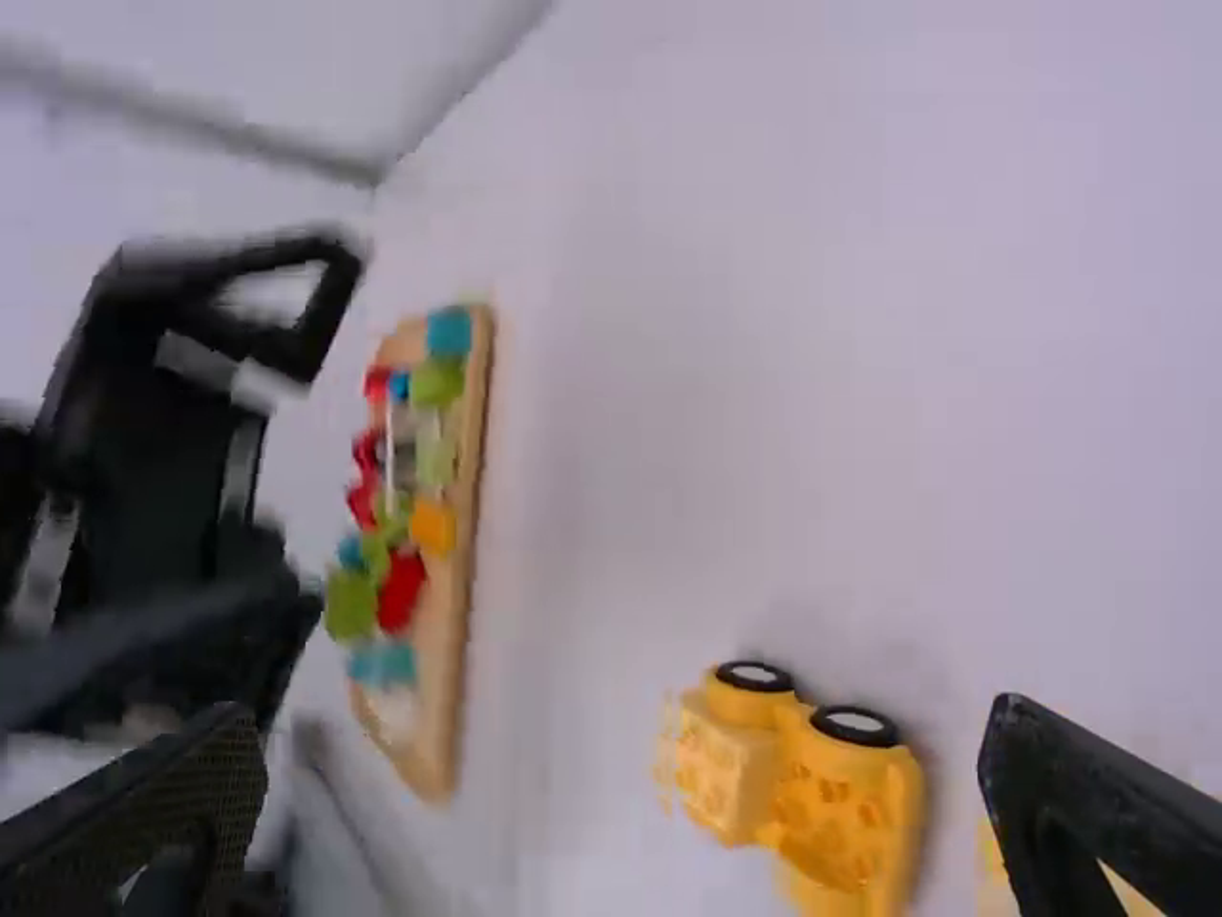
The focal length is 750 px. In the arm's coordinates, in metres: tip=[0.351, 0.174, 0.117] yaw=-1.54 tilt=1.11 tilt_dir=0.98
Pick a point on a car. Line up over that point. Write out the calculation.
Car: pixel (793, 782)
Spot straight below the gripper: (1192, 642)
Gap right in the image ≈ -0.106 m
Gap up in the image ≈ -0.055 m
Image right, in the arm's axes = (cos(yaw), sin(yaw)) = (cos(-1.54), sin(-1.54)) = (0.031, -1.000)
Image up, in the arm's axes = (-sin(yaw), cos(yaw)) = (1.000, 0.031)
Move = gap right × image right + gap up × image up = -0.106 × (0.031, -1.000) + (-0.055) × (1.000, 0.031) = (-0.058, 0.104) m
Goal = tip + move = (0.351, 0.174) + (-0.058, 0.104) = (0.293, 0.278) m
Length of the move = √((-0.058)² + 0.104²) = 0.119 m
Lined up to begin with (within 0.02 m)? 0.119 ≥ 0.02, so no
